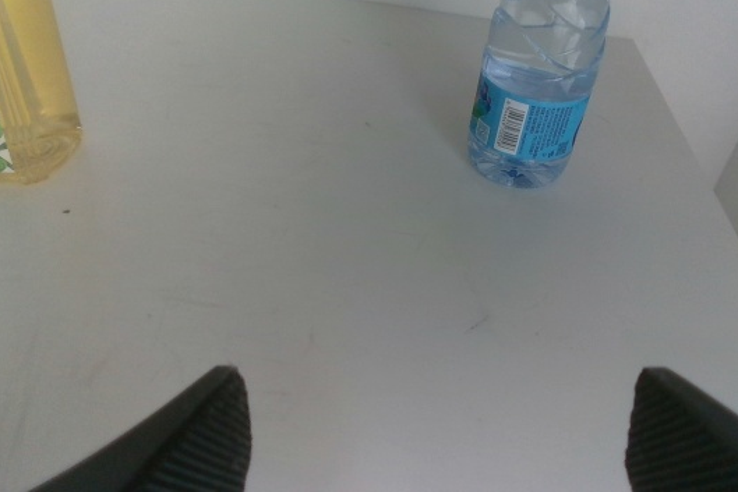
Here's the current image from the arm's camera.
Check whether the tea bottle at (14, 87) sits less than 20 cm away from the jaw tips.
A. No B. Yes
A.
